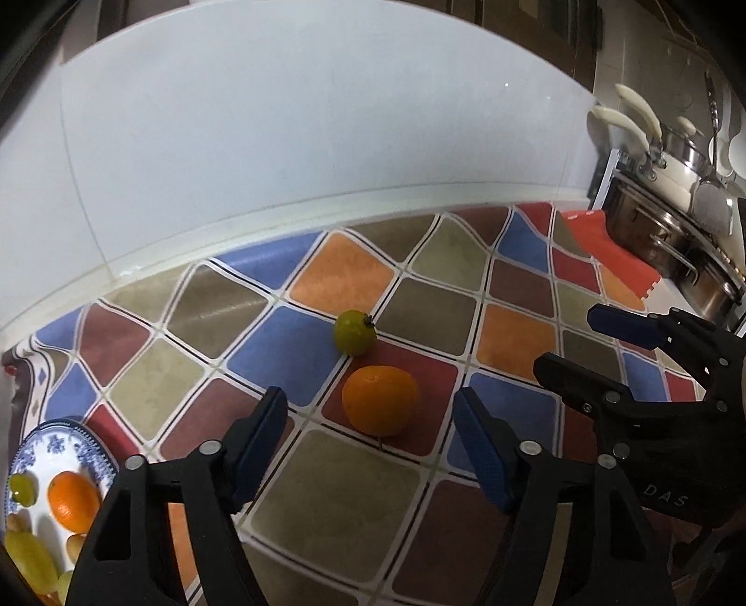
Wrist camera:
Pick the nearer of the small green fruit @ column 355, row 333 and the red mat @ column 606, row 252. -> small green fruit
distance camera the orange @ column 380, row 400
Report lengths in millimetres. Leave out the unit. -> 127
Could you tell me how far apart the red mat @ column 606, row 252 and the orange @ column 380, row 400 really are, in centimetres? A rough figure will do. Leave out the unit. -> 43
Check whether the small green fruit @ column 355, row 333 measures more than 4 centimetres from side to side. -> No
